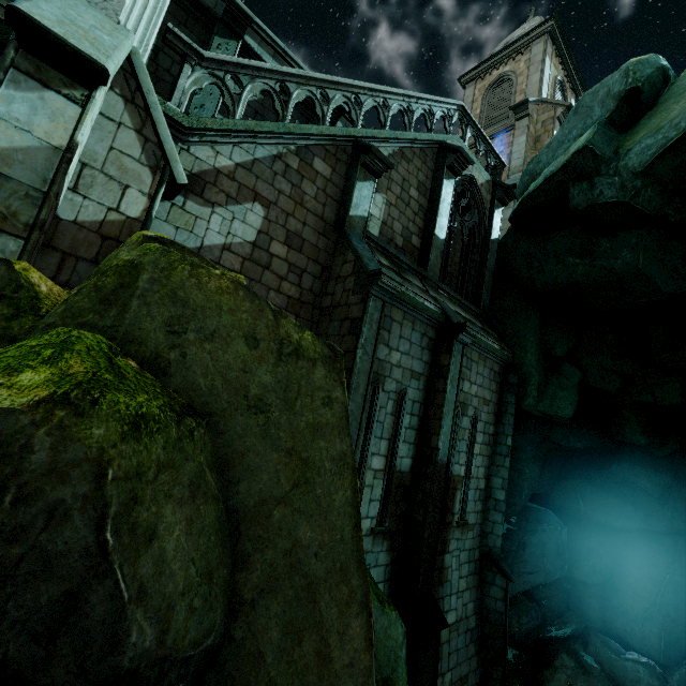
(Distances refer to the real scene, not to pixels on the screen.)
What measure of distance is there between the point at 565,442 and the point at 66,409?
553 inches

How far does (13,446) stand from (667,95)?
11799 mm

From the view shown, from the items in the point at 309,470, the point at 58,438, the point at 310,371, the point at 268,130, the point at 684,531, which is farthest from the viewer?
the point at 684,531

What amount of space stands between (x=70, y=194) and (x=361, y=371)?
4.95m

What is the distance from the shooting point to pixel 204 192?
611 centimetres

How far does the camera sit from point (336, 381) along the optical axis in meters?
2.78

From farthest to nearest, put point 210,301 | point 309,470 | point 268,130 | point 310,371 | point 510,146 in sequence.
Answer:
point 510,146 > point 268,130 > point 310,371 > point 210,301 > point 309,470

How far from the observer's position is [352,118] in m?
8.40

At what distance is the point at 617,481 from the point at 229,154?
57.4 ft

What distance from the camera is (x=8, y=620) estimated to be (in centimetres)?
104

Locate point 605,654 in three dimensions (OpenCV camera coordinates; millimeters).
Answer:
(10345, 12291, 13539)

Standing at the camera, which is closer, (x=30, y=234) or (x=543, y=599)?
(x=30, y=234)

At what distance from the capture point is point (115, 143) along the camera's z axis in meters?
4.65

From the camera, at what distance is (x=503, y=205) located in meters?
12.9

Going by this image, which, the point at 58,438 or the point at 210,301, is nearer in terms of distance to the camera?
the point at 58,438

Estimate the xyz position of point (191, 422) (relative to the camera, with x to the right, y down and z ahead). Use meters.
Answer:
(-0.78, 0.41, 1.76)

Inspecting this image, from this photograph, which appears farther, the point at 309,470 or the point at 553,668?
the point at 553,668

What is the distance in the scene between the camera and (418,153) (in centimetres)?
1025

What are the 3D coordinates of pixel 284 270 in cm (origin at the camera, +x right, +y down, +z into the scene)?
(-122, -151, 716)

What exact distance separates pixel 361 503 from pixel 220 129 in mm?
7653

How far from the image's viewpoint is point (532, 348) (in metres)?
11.0

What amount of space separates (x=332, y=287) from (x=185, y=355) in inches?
219

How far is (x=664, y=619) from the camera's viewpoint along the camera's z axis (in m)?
13.1
